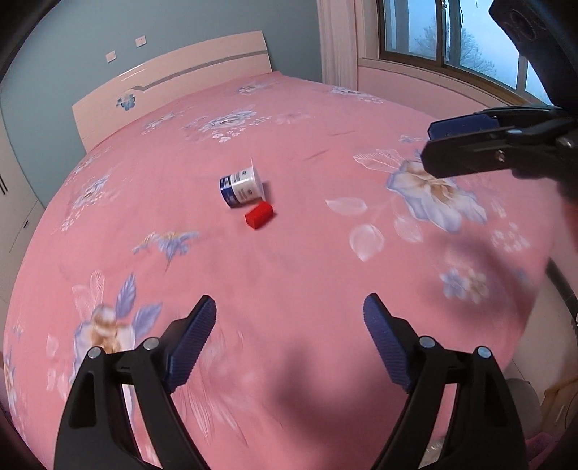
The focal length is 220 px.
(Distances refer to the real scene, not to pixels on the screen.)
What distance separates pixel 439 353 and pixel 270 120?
722mm

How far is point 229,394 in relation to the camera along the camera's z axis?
6.68 inches

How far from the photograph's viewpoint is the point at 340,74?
151.6 cm

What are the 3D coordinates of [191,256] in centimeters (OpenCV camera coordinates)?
(-14.2, 2.3, 29.2)

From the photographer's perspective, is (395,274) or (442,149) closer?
(442,149)

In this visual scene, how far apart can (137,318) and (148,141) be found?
872 millimetres

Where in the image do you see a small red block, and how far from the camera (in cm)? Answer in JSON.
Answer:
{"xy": [258, 215], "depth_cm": 31.7}

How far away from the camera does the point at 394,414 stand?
0.457 ft

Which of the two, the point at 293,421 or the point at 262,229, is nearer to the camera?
the point at 293,421

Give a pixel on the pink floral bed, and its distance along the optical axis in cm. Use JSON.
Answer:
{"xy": [325, 260], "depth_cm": 26.7}

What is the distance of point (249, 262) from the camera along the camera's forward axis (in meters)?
0.28

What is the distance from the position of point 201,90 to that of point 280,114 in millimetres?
1286

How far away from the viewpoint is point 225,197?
12.99 inches

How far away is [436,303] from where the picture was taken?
8.01 inches

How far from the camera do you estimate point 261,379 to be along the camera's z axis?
0.18 meters

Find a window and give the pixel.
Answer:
(452, 40)

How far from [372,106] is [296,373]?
33.57 inches

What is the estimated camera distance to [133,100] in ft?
3.81

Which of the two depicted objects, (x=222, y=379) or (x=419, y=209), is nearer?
(x=222, y=379)

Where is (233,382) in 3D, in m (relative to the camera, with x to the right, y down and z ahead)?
(-0.057, 0.139, 0.178)
